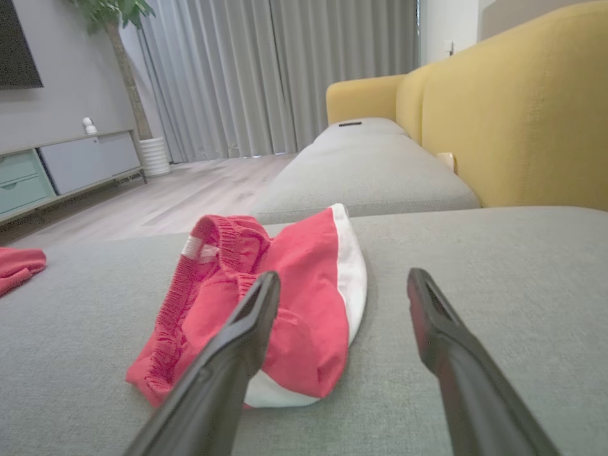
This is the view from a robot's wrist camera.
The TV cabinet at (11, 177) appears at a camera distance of 203.8 cm.
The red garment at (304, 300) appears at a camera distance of 26.1 cm.
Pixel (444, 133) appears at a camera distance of 111.7 cm.
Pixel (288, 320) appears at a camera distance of 20.6 cm.
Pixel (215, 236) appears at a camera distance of 30.0 cm.
